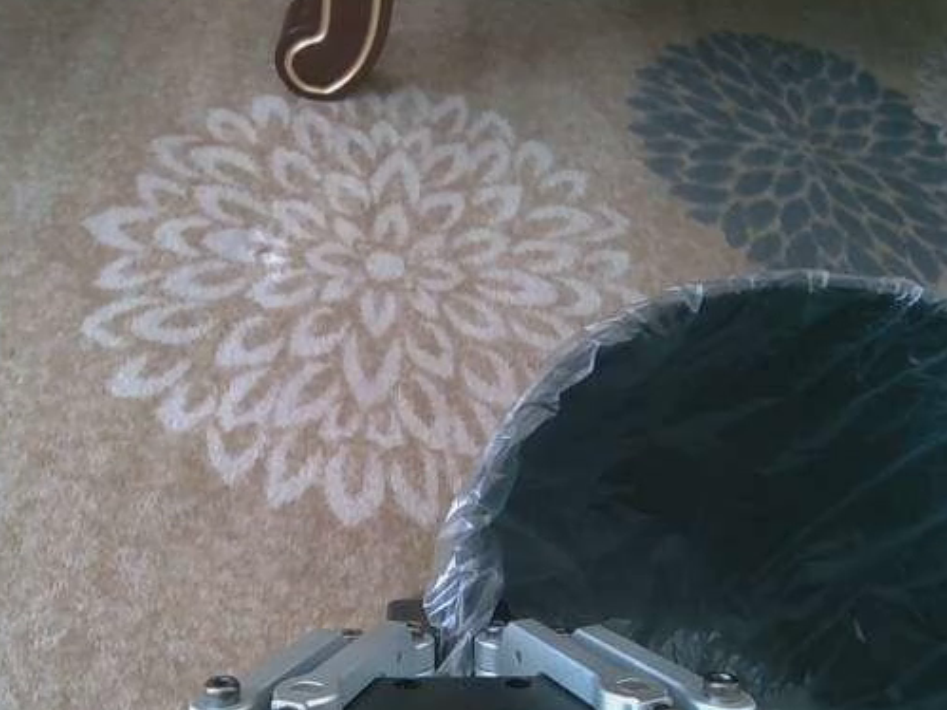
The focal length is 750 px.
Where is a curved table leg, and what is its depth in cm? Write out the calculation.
Pixel: (334, 31)
Edges: (286, 20), (382, 44)
Apparent size = sqrt((382 - 286)^2 + (44 - 20)^2) = 99 px
Actual size: about 8.6 cm
Depth = focal length * actual size / apparent size = 750 * 8.6 / 99 = 65.2 cm
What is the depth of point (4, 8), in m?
0.674
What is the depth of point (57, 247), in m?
0.562
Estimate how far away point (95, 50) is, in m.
0.667
